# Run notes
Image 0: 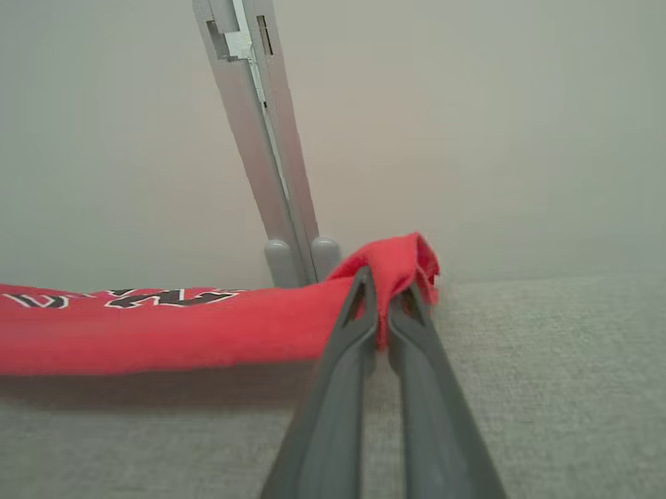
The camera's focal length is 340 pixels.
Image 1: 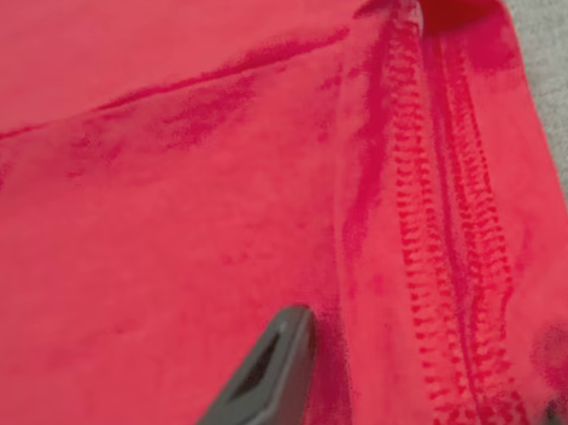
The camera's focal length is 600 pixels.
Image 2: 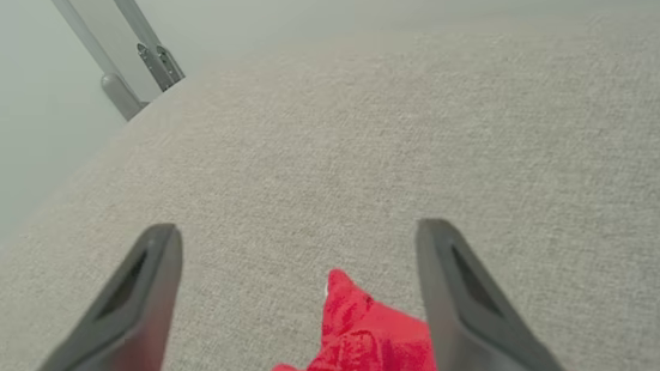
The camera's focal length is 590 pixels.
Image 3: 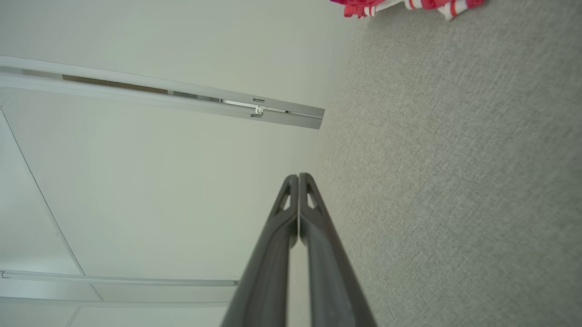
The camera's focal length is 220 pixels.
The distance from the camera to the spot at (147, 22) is 55.7 centimetres.
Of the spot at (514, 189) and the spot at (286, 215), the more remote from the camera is the spot at (514, 189).
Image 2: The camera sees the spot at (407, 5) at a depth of 79.7 centimetres.
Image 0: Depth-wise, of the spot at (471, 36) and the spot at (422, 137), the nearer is the spot at (471, 36).
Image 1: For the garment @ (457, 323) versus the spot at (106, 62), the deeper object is the spot at (106, 62).
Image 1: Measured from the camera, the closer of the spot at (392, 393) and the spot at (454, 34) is the spot at (392, 393).
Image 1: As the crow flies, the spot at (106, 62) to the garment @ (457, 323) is 13.7 centimetres.
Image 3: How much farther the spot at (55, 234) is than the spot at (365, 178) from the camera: 66.7 centimetres.
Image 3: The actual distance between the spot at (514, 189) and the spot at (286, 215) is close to 12.3 centimetres.
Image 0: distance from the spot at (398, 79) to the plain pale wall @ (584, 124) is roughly 20.9 centimetres
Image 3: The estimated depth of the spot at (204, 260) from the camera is 110.6 centimetres.
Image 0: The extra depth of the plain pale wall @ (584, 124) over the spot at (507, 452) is 21.6 centimetres.
